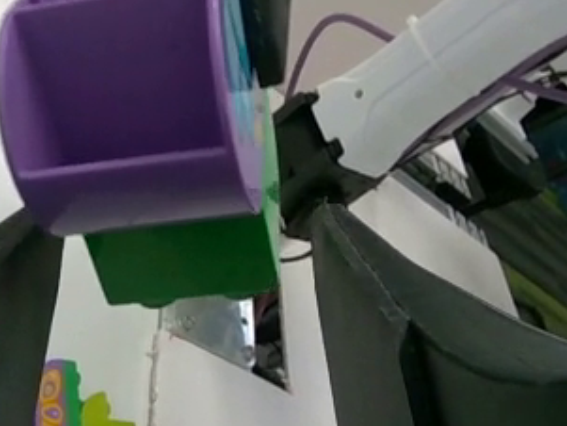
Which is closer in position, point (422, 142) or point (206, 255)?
point (206, 255)

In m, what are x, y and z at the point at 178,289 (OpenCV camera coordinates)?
(-0.019, 0.013, 0.133)

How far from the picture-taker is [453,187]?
1.164 meters

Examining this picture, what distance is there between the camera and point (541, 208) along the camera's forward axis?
4.477m

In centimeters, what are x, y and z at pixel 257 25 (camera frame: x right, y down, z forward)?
(-0.5, -3.2, 12.5)

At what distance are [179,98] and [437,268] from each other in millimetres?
874

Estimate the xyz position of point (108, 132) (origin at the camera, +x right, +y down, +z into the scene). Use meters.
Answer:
(-0.026, -0.012, 0.107)

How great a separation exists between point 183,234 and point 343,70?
0.771m

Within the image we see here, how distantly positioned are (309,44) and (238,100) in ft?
2.444

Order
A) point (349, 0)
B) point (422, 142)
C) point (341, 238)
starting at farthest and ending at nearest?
1. point (349, 0)
2. point (422, 142)
3. point (341, 238)

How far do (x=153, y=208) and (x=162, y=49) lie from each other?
0.073ft

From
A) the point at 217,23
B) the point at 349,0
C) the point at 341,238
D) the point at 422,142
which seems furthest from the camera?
the point at 349,0

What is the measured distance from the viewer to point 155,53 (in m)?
0.102

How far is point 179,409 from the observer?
50.3 cm

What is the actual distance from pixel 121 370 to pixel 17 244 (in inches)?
15.19

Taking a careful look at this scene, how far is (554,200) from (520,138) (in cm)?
347.4

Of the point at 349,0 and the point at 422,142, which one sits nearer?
the point at 422,142

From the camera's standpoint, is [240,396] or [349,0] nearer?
[240,396]

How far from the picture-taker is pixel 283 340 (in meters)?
0.631

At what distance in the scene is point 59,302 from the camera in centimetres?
47.6

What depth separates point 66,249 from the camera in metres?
0.506

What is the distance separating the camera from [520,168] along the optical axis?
1.842 meters

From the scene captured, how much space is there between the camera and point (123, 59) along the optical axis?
102 millimetres
